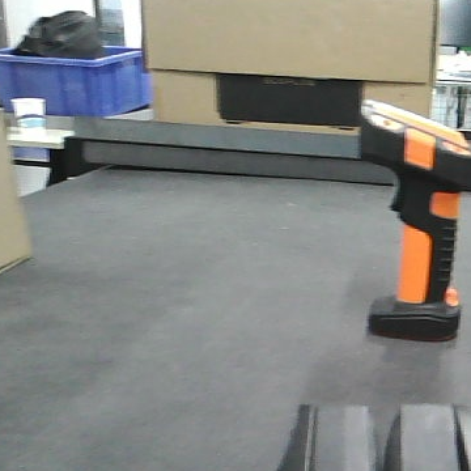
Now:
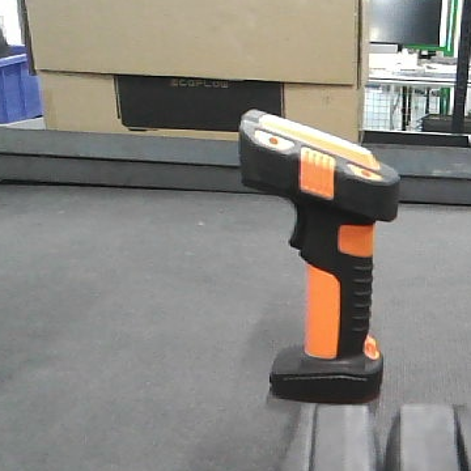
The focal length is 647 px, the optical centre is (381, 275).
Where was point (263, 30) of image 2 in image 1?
[344, 28]
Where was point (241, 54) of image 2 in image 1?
[322, 51]
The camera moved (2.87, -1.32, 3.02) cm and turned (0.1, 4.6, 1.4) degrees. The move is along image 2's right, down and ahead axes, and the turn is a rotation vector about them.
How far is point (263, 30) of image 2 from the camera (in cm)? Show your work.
Match in image 1: (344, 28)
Lens distortion: small
Without the rotation = (344, 28) rotated by (-0.1, -4.6, -1.4) degrees = (285, 29)
Shift in x = 285 - 263 = 22 px
Pixels from centre = 285 - 381 = -96 px
Depth = (focal length · move right - pixels from centre · move ahead) / shift = (647 · 2.87 - (-96) · 3.02) / 22 = (1856.89 - (-289.92)) / 22 = 2146.81 / 22 = 97.6 cm
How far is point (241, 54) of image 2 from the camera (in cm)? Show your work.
Match in image 1: (322, 51)
Lens distortion: small
Without the rotation = (322, 51) rotated by (-0.1, -4.6, -1.4) degrees = (264, 52)
Shift in x = 264 - 241 = 23 px
Pixels from centre = 264 - 381 = -117 px
Depth = (focal length · move right - pixels from centre · move ahead) / shift = (647 · 2.87 - (-117) · 3.02) / 23 = (1856.89 - (-353.34)) / 23 = 2210.23 / 23 = 96.1 cm
